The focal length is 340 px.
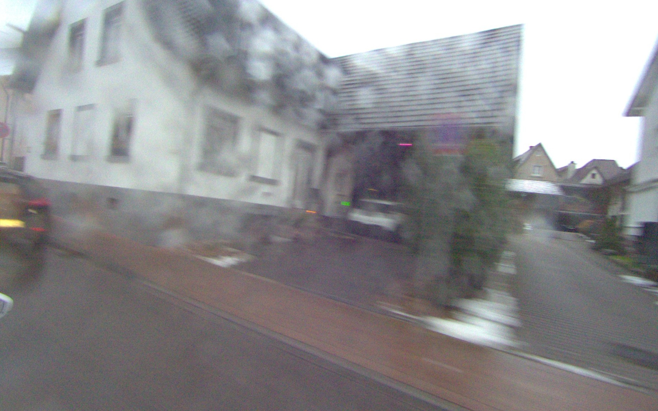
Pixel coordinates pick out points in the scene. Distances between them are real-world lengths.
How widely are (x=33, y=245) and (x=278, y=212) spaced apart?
247 inches

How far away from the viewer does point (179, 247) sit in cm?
804

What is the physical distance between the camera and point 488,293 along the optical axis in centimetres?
630

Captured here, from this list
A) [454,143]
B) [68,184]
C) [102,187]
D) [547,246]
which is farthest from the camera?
[547,246]

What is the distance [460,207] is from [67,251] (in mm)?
7862

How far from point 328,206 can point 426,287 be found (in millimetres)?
7450

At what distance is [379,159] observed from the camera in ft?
58.2

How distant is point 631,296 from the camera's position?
8718 millimetres

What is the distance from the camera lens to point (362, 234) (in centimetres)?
1361

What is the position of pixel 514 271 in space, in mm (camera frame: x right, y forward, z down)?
(5148, 9464, 1539)

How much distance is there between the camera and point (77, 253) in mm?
7014

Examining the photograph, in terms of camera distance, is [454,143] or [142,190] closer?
[454,143]

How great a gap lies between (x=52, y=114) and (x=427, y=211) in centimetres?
1338

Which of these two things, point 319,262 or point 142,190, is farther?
point 142,190

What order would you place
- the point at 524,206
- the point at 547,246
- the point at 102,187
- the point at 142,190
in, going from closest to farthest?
the point at 142,190 → the point at 102,187 → the point at 547,246 → the point at 524,206

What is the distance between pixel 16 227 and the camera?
6.63 meters

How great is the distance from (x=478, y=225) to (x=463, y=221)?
20cm

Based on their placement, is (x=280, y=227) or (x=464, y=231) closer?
(x=464, y=231)

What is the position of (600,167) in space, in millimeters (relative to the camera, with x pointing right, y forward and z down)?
(38283, 47985, -6465)

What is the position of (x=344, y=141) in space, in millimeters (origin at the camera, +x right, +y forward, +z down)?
(544, 13037, -2703)

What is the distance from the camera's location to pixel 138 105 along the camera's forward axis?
8889 millimetres

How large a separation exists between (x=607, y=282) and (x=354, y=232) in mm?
8146

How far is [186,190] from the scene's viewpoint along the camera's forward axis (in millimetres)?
8509
